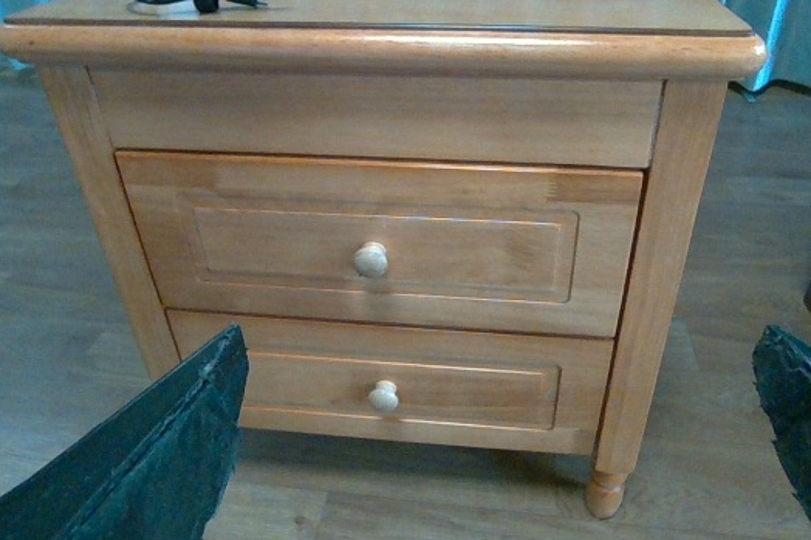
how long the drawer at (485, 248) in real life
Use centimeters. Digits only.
36.6
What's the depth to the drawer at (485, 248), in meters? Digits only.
0.443
